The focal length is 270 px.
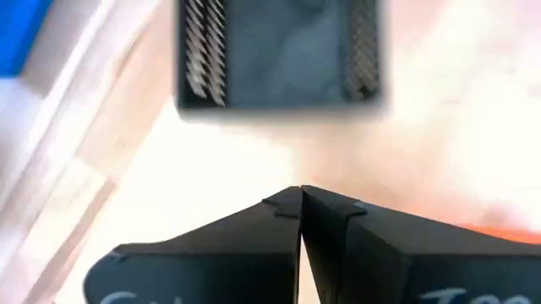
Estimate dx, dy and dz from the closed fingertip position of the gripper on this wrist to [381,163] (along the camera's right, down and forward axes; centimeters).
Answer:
(6.8, -1.3, 8.7)

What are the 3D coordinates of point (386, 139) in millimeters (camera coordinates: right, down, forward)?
(82, -11, 196)

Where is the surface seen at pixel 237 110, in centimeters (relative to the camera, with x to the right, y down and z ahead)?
(-2.7, -3.4, 20.9)

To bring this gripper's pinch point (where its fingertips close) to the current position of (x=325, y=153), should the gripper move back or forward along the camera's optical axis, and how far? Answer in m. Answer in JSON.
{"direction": "forward", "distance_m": 0.092}

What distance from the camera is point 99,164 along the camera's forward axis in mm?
222

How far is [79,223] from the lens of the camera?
0.732 ft

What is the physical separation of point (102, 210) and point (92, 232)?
0.067 ft

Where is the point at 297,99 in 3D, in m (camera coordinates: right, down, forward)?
(0.019, -0.041, 0.204)

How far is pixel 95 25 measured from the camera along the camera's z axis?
0.738 feet

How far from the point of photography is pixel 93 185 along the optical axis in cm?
22.2

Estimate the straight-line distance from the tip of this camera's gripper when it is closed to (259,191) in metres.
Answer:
0.099

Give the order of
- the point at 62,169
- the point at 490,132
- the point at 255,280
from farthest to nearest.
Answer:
the point at 62,169 > the point at 490,132 > the point at 255,280

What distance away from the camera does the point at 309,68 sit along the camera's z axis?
203 millimetres

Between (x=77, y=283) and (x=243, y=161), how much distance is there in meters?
0.171

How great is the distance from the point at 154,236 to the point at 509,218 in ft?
0.845

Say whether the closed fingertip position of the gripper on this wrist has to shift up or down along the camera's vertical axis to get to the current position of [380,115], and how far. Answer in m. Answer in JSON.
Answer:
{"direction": "up", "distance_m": 0.048}

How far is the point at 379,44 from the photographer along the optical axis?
0.648 ft

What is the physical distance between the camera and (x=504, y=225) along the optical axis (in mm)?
185

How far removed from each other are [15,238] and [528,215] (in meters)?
0.394

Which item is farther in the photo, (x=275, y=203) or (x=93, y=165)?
(x=93, y=165)

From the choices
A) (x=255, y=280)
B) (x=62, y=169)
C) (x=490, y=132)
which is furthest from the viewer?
(x=62, y=169)

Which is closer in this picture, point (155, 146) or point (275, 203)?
point (275, 203)

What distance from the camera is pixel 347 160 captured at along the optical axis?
0.654 feet

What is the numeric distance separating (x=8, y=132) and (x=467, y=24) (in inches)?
14.73

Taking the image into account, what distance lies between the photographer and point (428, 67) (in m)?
0.193

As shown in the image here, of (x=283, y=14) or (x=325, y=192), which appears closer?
(x=325, y=192)

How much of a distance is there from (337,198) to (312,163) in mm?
120
